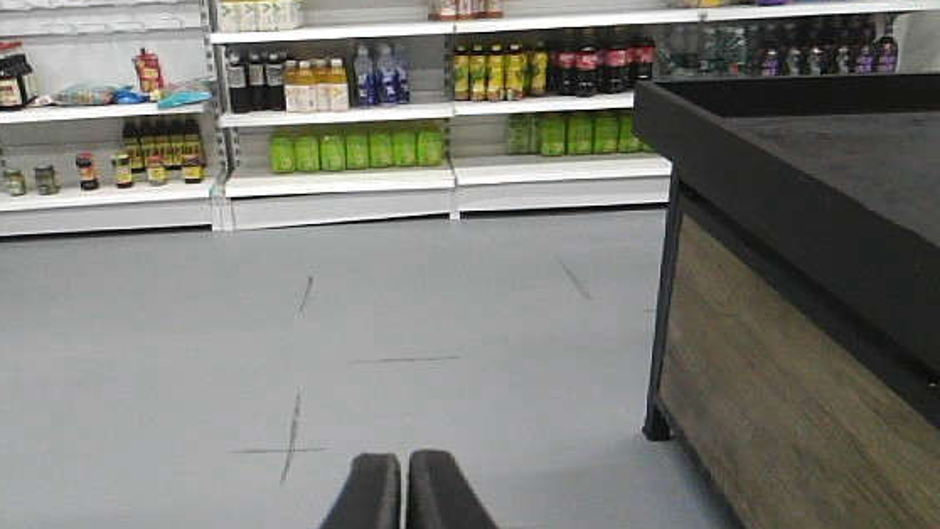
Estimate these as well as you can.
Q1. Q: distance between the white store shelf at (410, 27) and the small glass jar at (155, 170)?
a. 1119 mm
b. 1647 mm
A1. a

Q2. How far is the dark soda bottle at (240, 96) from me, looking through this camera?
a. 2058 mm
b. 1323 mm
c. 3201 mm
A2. c

